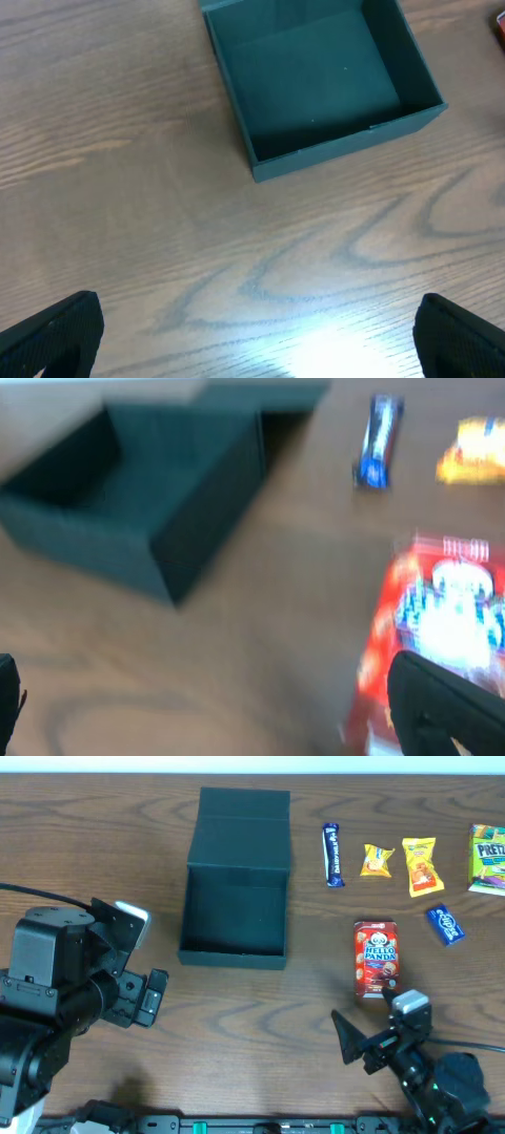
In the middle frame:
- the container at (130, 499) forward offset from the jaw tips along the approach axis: 0.334 m
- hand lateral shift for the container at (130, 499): Left: 0.077 m
